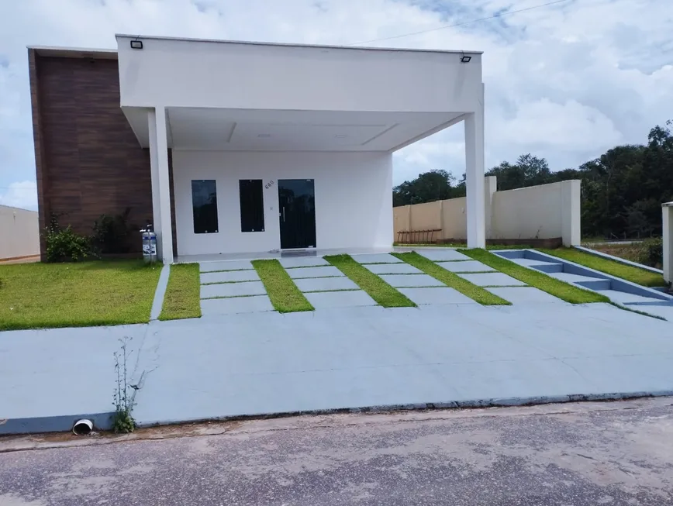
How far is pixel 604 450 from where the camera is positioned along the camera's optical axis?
4.41 m

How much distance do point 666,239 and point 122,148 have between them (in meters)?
13.7

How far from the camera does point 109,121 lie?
16031 mm

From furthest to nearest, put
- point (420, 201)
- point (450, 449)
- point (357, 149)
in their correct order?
point (420, 201) > point (357, 149) > point (450, 449)

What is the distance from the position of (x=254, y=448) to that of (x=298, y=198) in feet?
43.8

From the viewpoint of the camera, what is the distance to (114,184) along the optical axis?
53.2 ft

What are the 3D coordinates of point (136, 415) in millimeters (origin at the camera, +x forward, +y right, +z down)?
(5219, -1831, 1487)

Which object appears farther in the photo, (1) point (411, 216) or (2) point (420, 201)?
(2) point (420, 201)

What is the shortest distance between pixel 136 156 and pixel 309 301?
925 centimetres

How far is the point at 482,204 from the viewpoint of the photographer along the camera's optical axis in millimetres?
14273

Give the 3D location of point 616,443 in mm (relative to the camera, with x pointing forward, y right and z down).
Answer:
(4566, 2234, 1525)

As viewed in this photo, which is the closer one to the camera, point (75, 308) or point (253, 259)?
point (75, 308)

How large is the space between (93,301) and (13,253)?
1982 cm

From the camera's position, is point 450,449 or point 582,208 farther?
point 582,208

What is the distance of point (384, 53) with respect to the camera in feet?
43.6

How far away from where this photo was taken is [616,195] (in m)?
34.6

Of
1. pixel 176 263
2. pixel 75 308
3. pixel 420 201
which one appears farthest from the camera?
pixel 420 201

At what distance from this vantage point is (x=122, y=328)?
26.8 ft

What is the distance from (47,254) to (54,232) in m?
0.80

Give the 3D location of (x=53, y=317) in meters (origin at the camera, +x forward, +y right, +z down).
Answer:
(8.48, -4.21, 0.96)

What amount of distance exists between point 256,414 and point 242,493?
158cm

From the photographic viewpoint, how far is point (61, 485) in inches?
154

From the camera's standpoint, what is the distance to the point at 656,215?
31938 millimetres
